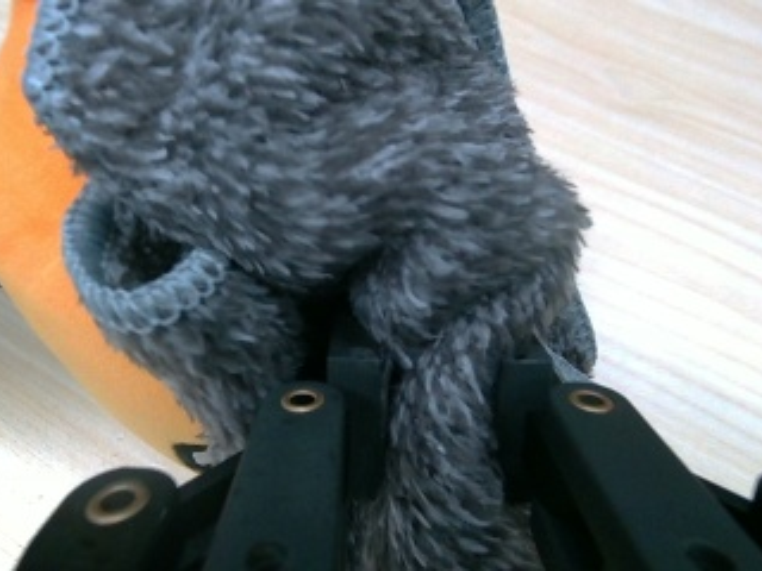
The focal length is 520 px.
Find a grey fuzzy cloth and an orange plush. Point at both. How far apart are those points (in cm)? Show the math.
Grey fuzzy cloth: pixel (291, 134), depth ≈ 7.1 cm
Orange plush: pixel (3, 210), depth ≈ 9.5 cm
Difference in the image plane ≈ 5.8 cm
Depth difference = 9.5 - 7.1 = 2.4 cm
Distance = √(difference in the image plane² + depth difference²) = √(5.8² + 2.4²) = 6.3 cm
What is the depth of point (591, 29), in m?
0.248
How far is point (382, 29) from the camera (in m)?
0.072
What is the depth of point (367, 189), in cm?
7.1
